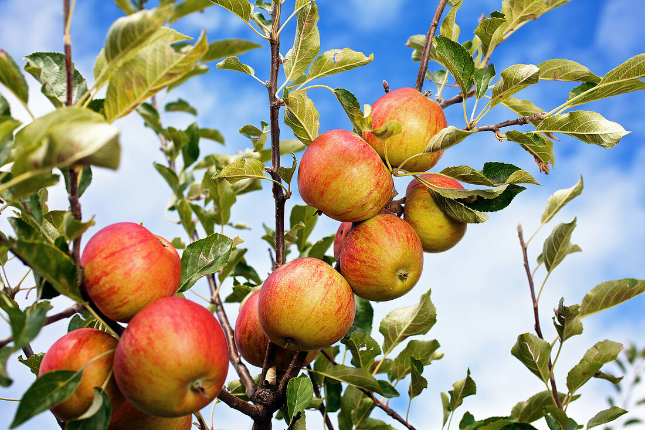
the green leaf seen at (149, 73) camera depth = 36.1 centimetres
approx. length of the apple cluster seen at (362, 229) = 24.2 centimetres
the apple seen at (171, 358)_width = 7.2 centimetres
the brown branch seen at (535, 310) camera range = 59.8 centimetres
which farther the apple seen at (171, 358) vs the apple cluster seen at (362, 229) = the apple cluster
